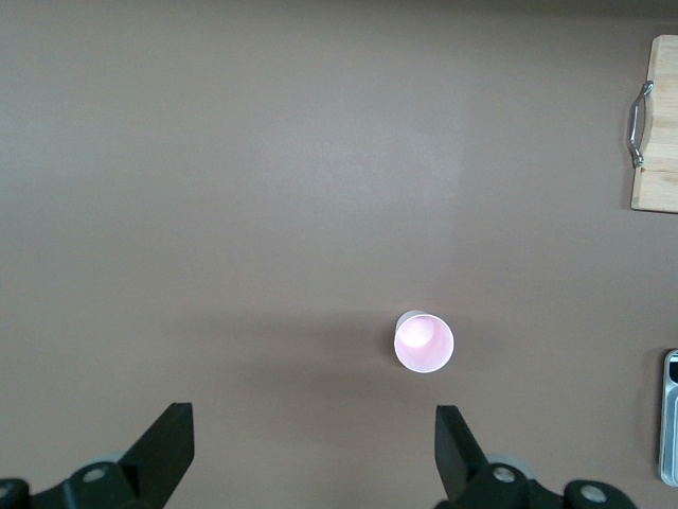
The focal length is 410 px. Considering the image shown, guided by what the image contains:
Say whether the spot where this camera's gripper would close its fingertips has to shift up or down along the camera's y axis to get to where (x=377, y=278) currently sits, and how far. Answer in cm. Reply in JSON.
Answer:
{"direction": "up", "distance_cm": 3.4}

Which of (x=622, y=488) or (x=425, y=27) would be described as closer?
(x=425, y=27)

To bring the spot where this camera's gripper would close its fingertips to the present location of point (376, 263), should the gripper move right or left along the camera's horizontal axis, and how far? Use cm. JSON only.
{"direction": "right", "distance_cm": 6.1}

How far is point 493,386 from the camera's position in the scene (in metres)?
0.615

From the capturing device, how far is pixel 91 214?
605 mm

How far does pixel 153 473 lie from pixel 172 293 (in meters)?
0.533

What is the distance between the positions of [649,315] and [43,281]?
0.908 meters

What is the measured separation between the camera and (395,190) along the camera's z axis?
0.592 m

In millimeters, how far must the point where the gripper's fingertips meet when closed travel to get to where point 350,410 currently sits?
489

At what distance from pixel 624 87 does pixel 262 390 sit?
2.244 feet

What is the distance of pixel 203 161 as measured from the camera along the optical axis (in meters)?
0.594

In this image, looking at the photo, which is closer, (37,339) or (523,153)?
(523,153)

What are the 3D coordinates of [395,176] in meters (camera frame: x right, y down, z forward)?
(0.077, -0.119, 0.591)

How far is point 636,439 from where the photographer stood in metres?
0.617

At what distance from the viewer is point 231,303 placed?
0.612 meters

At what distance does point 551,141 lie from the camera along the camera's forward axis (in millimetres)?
582

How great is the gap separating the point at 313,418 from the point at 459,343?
0.817 feet

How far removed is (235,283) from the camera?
609 mm

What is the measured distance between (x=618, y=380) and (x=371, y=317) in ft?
1.257

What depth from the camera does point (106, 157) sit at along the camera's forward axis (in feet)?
1.958

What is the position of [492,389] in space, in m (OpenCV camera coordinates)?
(0.226, 0.196, 0.616)

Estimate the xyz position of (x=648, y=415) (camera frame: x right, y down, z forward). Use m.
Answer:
(0.462, 0.235, 0.614)

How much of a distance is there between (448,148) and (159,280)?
466 mm

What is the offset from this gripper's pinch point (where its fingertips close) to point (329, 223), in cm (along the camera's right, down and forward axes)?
(-0.8, -11.4, 43.4)
